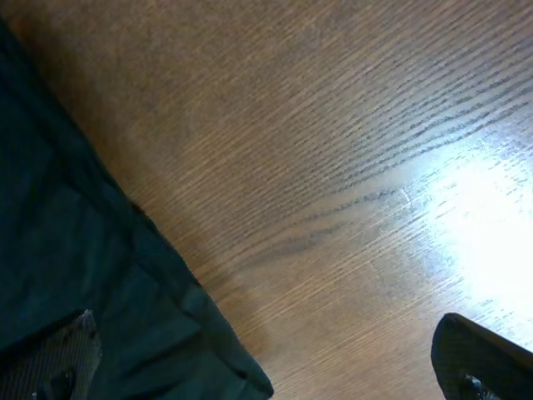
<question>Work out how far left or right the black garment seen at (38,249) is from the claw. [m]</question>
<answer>For the black garment: 0.120 meters left.</answer>
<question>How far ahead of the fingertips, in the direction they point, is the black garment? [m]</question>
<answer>Estimated 0.087 meters.</answer>
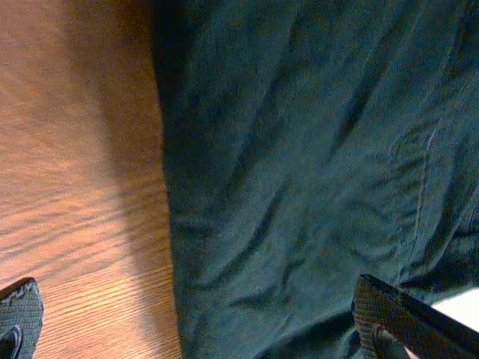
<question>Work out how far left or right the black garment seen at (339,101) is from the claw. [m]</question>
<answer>For the black garment: 0.077 meters right.</answer>
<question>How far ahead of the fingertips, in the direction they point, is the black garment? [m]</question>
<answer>Estimated 0.106 meters.</answer>
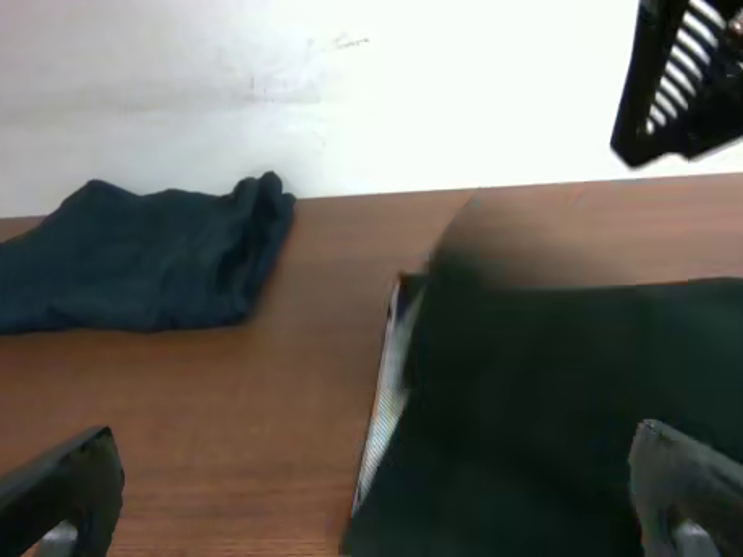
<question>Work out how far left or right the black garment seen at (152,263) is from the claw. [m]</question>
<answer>For the black garment seen at (152,263): 0.203 meters left.</answer>
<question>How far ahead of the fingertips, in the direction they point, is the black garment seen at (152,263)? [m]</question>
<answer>Estimated 0.353 meters.</answer>
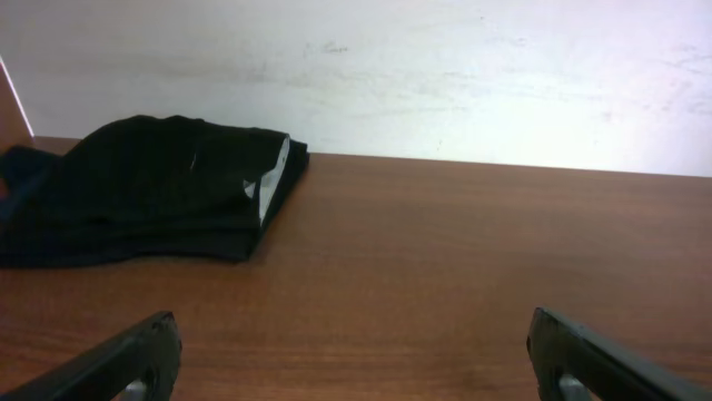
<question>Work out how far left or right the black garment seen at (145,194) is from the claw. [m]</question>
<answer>For the black garment seen at (145,194): 0.227 meters left.</answer>
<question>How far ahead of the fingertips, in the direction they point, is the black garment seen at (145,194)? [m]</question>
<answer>Estimated 0.277 meters.</answer>
